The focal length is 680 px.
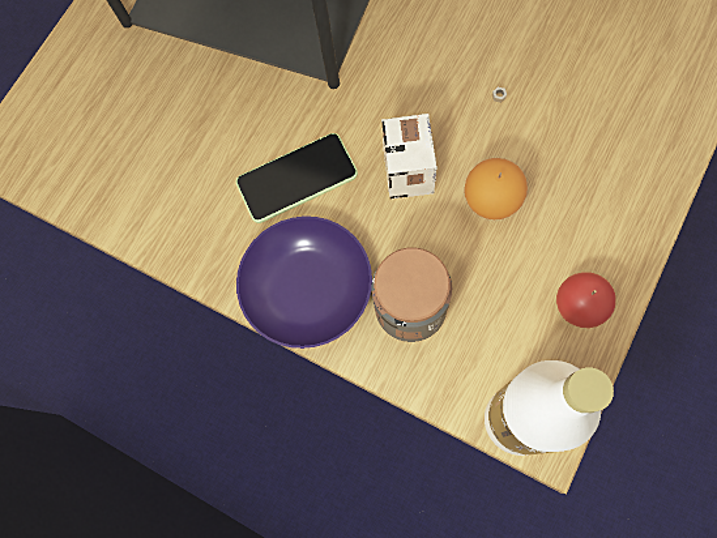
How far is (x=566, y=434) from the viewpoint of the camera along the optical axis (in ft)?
1.78

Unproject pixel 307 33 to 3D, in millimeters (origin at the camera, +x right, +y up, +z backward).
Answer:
(-69, 318, -910)

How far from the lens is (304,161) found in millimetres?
854

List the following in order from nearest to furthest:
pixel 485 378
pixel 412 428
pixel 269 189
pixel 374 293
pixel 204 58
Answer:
pixel 374 293 → pixel 485 378 → pixel 269 189 → pixel 204 58 → pixel 412 428

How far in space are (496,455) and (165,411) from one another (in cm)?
92.3

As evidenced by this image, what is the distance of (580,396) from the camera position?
1.534 ft

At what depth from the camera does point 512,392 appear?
580 millimetres

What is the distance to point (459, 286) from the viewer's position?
80.4 cm

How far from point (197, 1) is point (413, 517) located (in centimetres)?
103.3

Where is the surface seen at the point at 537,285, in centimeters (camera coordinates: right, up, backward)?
(20.9, -1.9, -79.9)

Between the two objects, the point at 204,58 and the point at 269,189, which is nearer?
the point at 269,189

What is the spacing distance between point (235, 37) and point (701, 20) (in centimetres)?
60.9

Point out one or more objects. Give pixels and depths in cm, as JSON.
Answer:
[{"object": "box", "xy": [409, 156], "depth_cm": 77.1}, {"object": "bowl", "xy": [303, 282], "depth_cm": 81.3}, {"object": "phone", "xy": [295, 178], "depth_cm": 84.8}, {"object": "bottle", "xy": [547, 408], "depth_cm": 53.2}]

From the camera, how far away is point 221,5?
93.2cm

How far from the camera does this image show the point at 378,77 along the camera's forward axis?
891mm

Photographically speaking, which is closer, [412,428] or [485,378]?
[485,378]

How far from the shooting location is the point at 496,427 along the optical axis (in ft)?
2.22

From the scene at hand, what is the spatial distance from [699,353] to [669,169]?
2.452 ft
